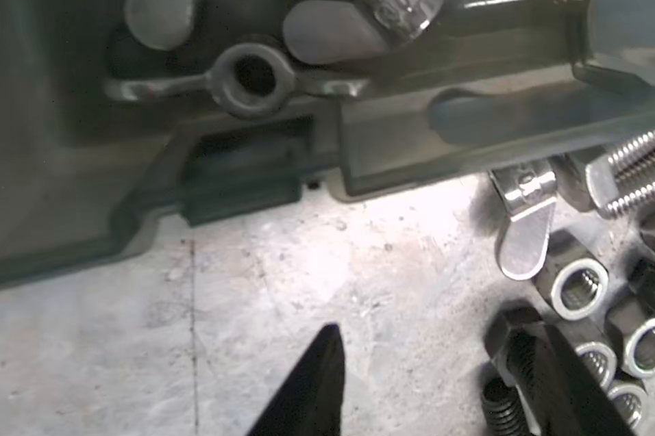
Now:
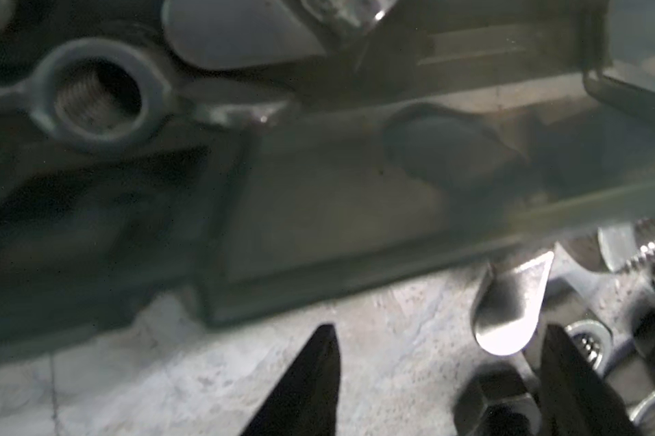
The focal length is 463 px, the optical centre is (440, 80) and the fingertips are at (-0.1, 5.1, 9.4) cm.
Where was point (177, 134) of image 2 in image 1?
[293, 108]
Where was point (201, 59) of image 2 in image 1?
[308, 58]
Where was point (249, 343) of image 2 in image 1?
[329, 275]
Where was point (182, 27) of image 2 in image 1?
[296, 36]
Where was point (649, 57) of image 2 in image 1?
[617, 48]
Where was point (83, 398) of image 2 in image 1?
[212, 315]
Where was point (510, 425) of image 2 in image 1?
[528, 344]
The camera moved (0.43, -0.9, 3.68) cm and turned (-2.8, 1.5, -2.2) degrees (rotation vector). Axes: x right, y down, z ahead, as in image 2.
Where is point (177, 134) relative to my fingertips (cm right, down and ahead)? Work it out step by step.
In image 1: (293, 108)
Lens distortion: small
Corrected for the turn = (293, 108) rotated by (2.8, -1.5, 2.2) degrees = (279, 80)
Disparity in x = 279 - 177 = 102 px
Pixels from centre = 279 - 440 = -161 px
Depth = (focal length * move right - pixels from centre * move ahead) / disparity = (463 * 0.43 - (-161) * 3.68) / 102 = (199.09 - (-592.48)) / 102 = 791.57 / 102 = 7.8 cm
Right of the camera = (x - centre x) * depth / focal length = (177 - 440) * 7.8 / 463 = -4.4 cm
Down from the camera = (y - centre y) * depth / focal length = (134 - 80) * 7.8 / 463 = 0.9 cm
Offset = (right, down, depth) - fingertips = (-4.4, 0.9, 7.8) - (-0.1, 5.1, 9.4) = (-4.3, -4.2, -1.6) cm
Would the fingertips close on that exact spot? no
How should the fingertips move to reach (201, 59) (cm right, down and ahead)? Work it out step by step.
In image 1: (308, 58)
Lens distortion: small
Corrected for the turn = (308, 58) rotated by (2.8, -1.5, 2.2) degrees = (296, 30)
Disparity in x = 296 - 201 = 95 px
Pixels from centre = 296 - 440 = -144 px
Depth = (focal length * move right - pixels from centre * move ahead) / disparity = (463 * 0.43 - (-144) * 3.68) / 95 = (199.09 - (-529.92)) / 95 = 729.01 / 95 = 7.7 cm
Right of the camera = (x - centre x) * depth / focal length = (201 - 440) * 7.7 / 463 = -4.0 cm
Down from the camera = (y - centre y) * depth / focal length = (59 - 80) * 7.7 / 463 = -0.3 cm
Offset = (right, down, depth) - fingertips = (-4.0, -0.3, 7.7) - (-0.1, 5.1, 9.4) = (-3.9, -5.4, -1.7) cm
Would the fingertips close on that exact spot? no
